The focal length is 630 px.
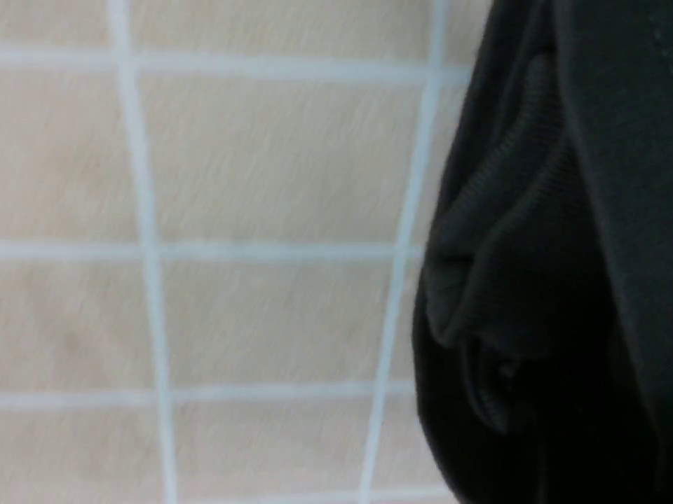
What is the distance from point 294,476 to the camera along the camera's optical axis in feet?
0.486

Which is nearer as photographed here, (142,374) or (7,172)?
(7,172)

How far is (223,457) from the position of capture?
141mm

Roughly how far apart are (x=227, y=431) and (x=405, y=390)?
4.0cm

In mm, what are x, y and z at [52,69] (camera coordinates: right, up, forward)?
(-41, 27, 94)

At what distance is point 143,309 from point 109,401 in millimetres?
23

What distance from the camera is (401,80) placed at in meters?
0.104

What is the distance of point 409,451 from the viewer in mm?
151

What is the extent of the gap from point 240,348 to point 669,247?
79 millimetres

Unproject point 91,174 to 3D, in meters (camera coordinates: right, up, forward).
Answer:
(-0.039, 0.012, 0.103)

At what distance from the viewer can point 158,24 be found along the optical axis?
9.3cm

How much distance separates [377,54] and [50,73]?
1.92 inches

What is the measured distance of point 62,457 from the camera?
133 millimetres

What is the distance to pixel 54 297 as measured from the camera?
11.3 centimetres

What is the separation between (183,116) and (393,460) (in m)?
0.096

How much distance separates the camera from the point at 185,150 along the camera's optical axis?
0.103 metres

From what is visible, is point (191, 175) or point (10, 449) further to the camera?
point (10, 449)

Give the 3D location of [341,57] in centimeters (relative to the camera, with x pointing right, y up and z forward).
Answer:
(0.1, 3.1, 10.0)

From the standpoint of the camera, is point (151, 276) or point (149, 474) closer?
point (151, 276)

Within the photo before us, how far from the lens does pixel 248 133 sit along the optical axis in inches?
4.09
